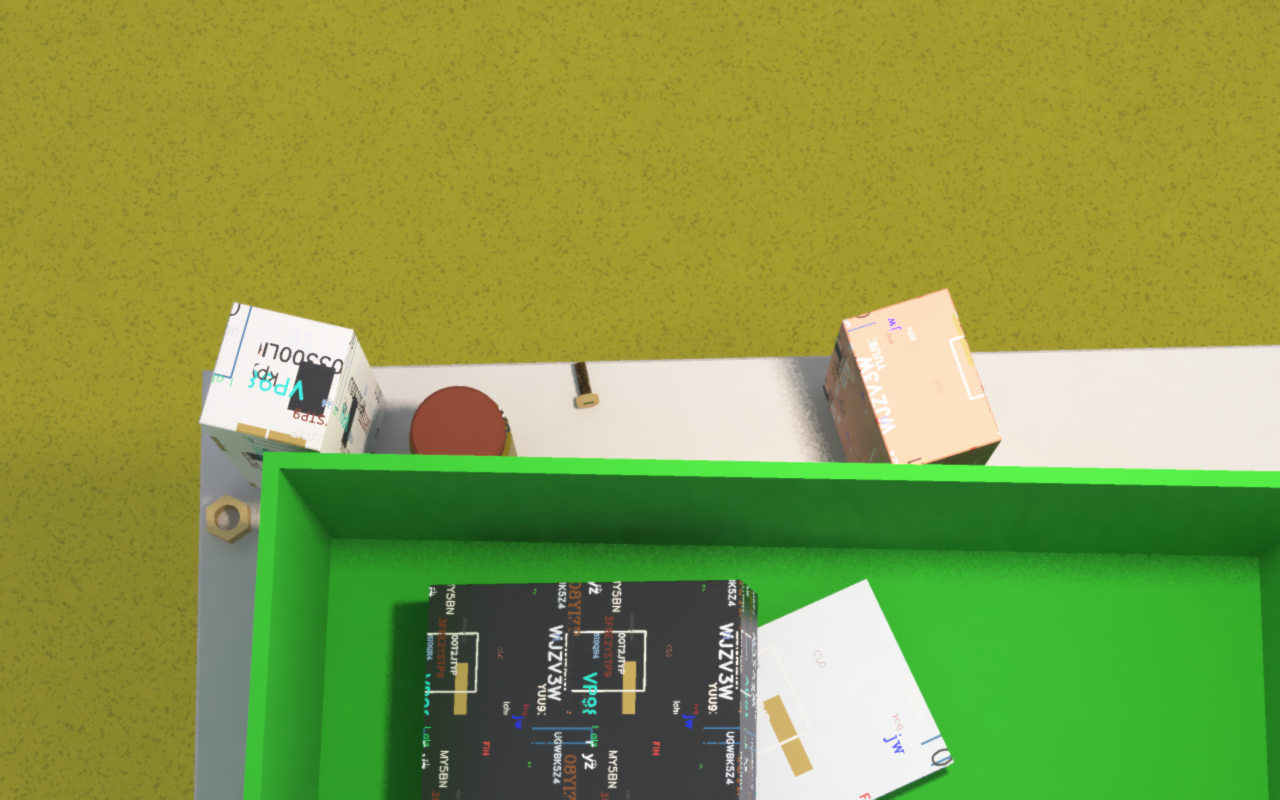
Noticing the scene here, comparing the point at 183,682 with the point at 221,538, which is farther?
the point at 183,682

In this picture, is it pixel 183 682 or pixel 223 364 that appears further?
pixel 183 682

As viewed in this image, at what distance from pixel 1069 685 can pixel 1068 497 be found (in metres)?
0.199

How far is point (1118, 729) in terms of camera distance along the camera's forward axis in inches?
57.81

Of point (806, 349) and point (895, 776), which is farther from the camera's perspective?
point (806, 349)

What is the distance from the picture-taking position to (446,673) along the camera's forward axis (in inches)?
56.02

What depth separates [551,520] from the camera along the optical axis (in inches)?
55.99

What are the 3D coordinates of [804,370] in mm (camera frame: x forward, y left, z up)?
(1525, -105, 19)

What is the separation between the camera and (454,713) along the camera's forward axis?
1.416 meters

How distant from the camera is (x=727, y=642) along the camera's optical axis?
1388mm

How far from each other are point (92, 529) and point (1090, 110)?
114.8cm

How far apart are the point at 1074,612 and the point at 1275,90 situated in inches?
49.39

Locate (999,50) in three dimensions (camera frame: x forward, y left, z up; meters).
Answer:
(2.585, -0.390, 0.379)

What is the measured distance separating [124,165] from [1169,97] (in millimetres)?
1128

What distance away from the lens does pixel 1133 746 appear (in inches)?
57.71

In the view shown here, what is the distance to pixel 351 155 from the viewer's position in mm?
2561

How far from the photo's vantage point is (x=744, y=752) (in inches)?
54.54
